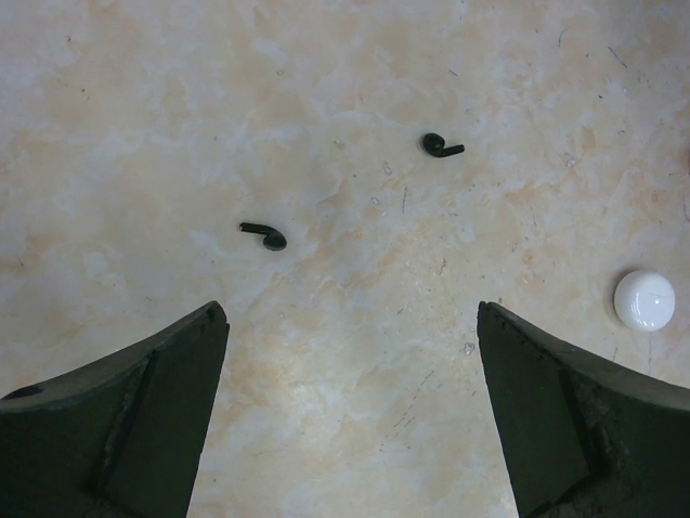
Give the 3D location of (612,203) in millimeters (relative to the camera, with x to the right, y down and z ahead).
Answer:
(221, -46, 343)

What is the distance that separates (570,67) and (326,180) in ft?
0.735

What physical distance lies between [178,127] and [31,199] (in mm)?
97

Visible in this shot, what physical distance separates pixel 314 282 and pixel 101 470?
0.716 feet

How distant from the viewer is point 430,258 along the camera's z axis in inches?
12.17

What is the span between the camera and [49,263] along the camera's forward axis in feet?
0.845

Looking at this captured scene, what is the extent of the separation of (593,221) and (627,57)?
0.144 metres

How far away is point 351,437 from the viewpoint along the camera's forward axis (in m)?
0.295

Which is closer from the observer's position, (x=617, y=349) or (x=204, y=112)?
(x=204, y=112)

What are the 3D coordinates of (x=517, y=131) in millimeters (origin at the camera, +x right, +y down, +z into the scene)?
(134, -99, 326)

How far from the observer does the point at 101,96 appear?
265 millimetres

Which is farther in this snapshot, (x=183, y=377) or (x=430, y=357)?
(x=430, y=357)

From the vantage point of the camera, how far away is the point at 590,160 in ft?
1.114

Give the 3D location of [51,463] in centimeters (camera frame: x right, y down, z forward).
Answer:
(-4.4, 3.0, 6.3)

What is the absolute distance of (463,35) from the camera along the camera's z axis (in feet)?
1.042

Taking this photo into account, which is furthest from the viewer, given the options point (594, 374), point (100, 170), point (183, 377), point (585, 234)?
point (585, 234)

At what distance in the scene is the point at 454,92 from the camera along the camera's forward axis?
1.034ft

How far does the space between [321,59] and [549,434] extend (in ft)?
0.906

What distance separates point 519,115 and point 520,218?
0.081 m

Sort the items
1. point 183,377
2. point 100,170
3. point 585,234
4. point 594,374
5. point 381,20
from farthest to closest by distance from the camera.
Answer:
point 585,234
point 381,20
point 100,170
point 183,377
point 594,374

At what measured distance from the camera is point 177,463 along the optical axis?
10.7cm

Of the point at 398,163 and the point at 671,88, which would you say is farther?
the point at 671,88

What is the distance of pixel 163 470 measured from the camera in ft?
0.325
